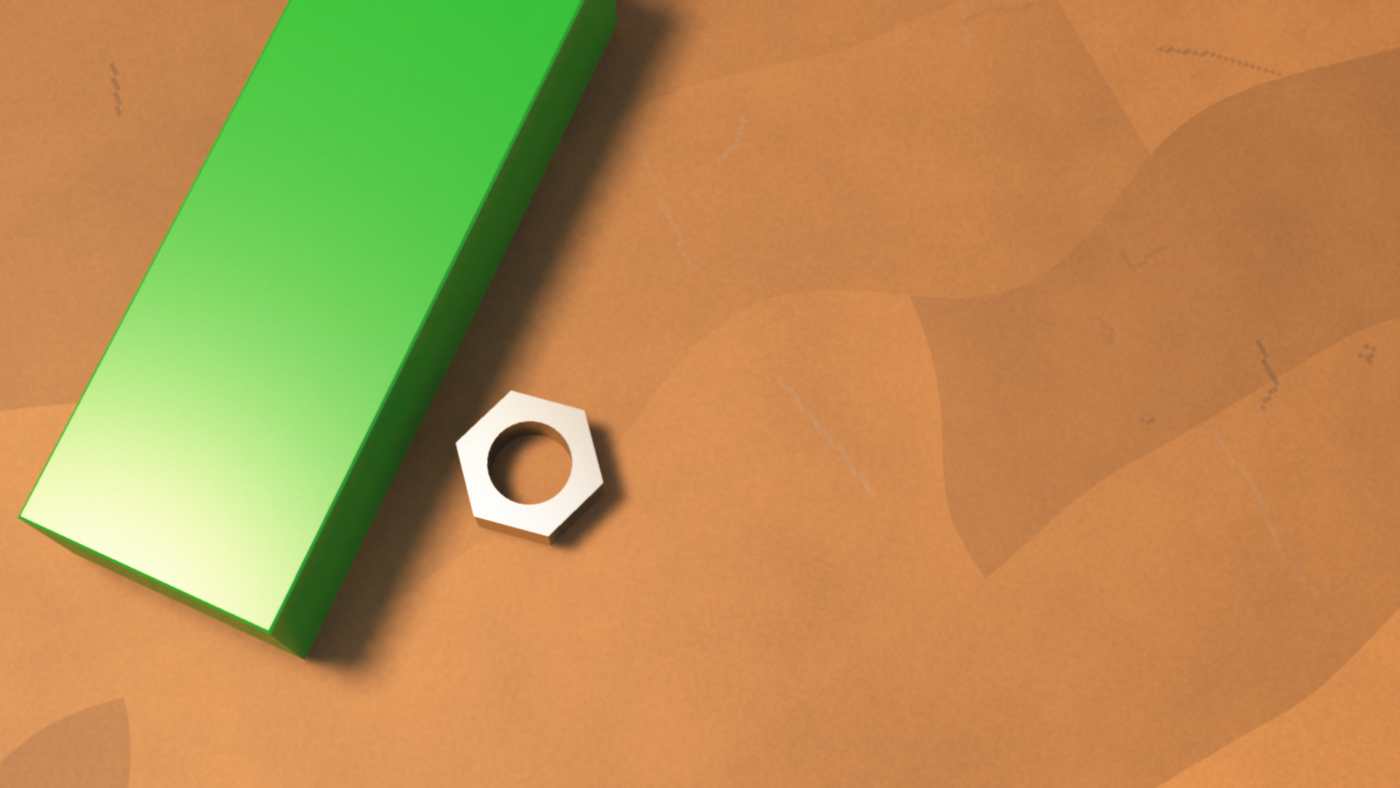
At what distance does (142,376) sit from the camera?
323mm

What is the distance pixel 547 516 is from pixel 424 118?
0.060m

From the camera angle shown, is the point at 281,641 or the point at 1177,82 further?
the point at 1177,82

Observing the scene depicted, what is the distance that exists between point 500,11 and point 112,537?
0.091 meters

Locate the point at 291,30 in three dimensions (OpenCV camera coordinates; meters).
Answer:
(-0.057, -0.051, 0.334)

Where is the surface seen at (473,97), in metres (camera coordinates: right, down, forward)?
(-0.032, -0.042, 0.333)

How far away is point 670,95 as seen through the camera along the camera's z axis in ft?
1.210

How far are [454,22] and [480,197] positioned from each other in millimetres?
26

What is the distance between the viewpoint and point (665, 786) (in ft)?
1.135

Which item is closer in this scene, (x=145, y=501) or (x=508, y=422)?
(x=145, y=501)

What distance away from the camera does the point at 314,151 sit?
0.330 meters

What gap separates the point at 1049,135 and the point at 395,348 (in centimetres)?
11.1

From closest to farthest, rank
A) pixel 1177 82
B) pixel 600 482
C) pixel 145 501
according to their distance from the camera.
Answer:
pixel 145 501, pixel 600 482, pixel 1177 82

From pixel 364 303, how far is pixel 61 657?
7.3cm

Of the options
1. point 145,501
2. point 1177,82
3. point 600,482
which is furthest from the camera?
point 1177,82

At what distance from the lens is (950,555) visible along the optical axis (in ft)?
1.162

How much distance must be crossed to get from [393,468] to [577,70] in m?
0.065

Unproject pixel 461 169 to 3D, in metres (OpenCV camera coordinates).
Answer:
(-0.033, -0.031, 0.330)

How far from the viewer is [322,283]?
12.85 inches

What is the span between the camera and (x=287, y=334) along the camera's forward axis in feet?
1.065

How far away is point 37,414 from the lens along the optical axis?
0.356 meters

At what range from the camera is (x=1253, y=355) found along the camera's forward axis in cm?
36.2

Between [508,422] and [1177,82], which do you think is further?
[1177,82]
